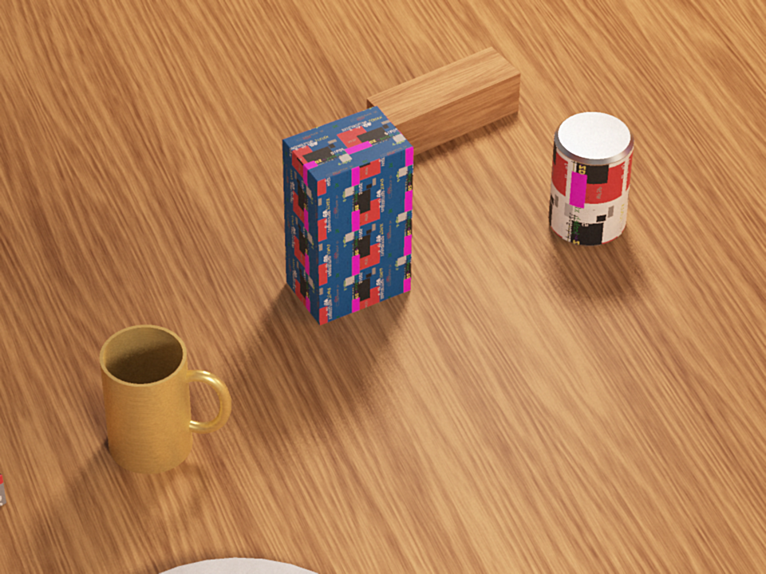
[request] What depth does the camera see the box at (348, 214) at, in meters? Reply in plain English.
[reply] 2.19 meters.
[request] i need the depth for the spot at (368, 189)
Measure in meters. Reply in plain English.
[reply] Around 2.18 meters.
[request] Please report the distance between the lens and the block at (452, 100). Measure in meters. Reply in plain English.
[reply] 2.42 meters.
[request] Let me know the depth of the mug at (152, 399). Measure in meters. Reply in plain English.
[reply] That's 2.07 meters.
